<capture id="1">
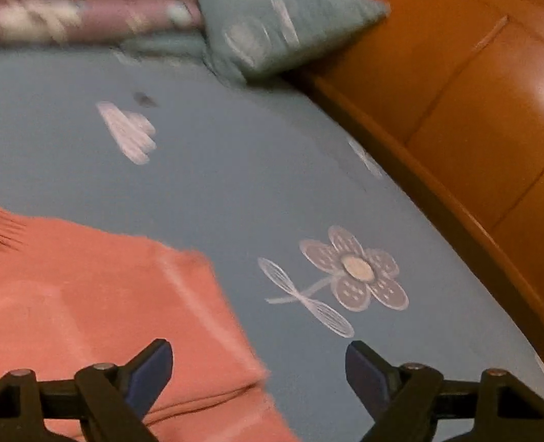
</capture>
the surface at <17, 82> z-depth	18.5 inches
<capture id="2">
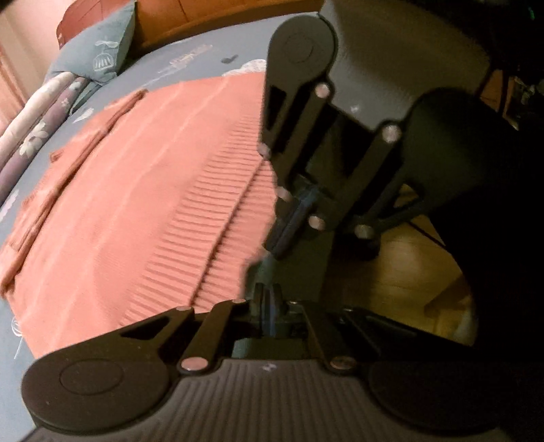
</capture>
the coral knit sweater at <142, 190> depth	9.8 inches
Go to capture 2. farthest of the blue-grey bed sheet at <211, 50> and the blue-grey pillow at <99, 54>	the blue-grey pillow
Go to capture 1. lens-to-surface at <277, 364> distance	13.0 inches
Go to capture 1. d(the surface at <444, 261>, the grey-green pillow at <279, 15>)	23.2 inches
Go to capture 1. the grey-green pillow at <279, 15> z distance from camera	28.6 inches
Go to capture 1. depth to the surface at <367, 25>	30.9 inches
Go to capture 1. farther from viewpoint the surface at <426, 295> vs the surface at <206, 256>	the surface at <426, 295>
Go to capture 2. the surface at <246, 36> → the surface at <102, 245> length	25.2 inches
